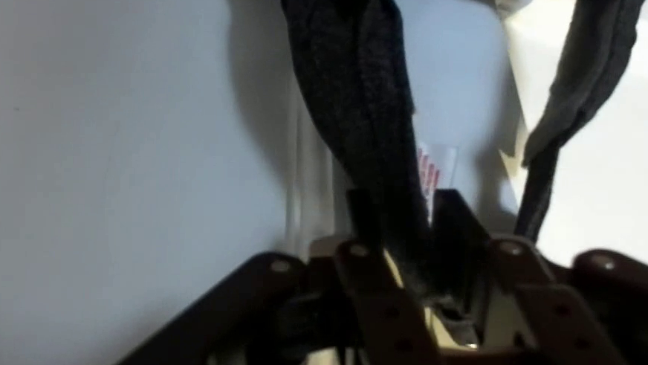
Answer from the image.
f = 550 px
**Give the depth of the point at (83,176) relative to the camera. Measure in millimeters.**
186 mm.

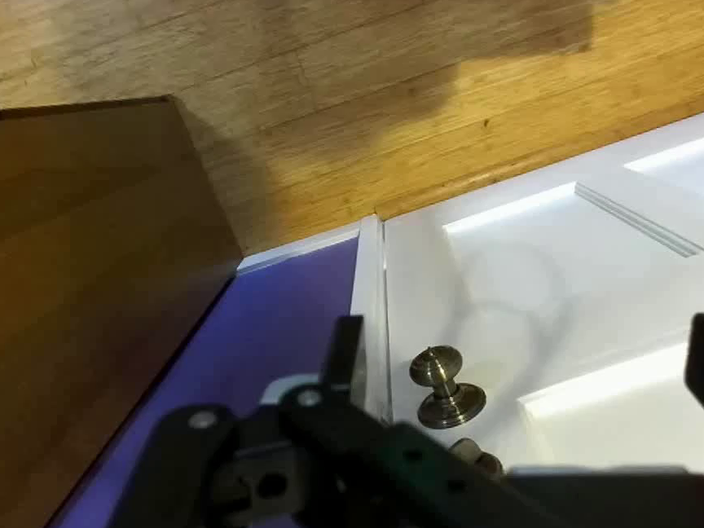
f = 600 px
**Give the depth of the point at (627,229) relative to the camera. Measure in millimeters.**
881 mm.

